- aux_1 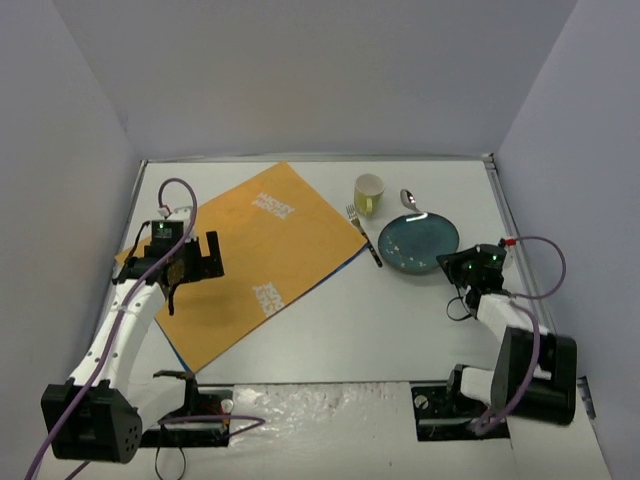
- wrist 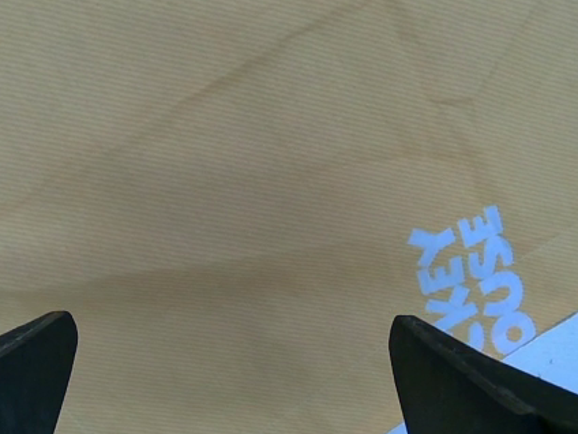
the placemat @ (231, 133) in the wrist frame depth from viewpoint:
10.0 inches
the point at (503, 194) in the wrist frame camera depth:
11.3 inches
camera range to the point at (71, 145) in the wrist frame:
9.5 inches
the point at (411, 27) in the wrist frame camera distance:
10.5 inches
